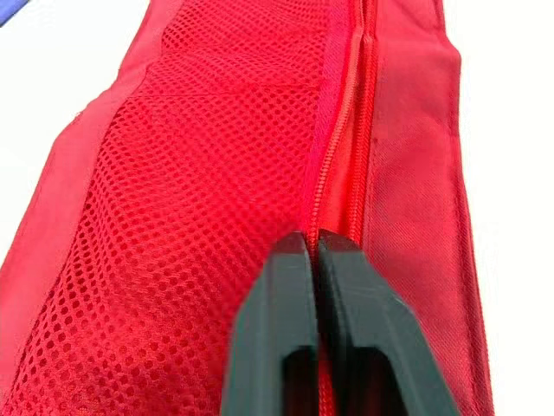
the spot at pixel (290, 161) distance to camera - 118 millimetres
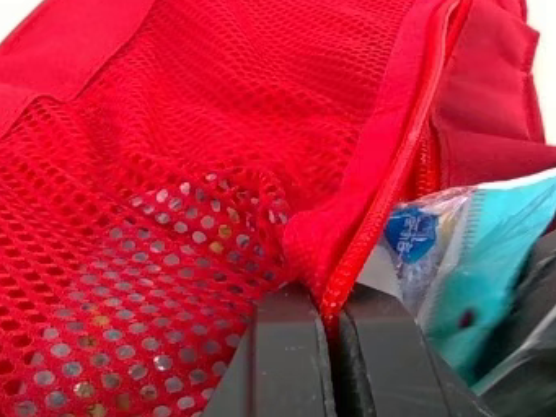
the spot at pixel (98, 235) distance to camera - 123 millimetres
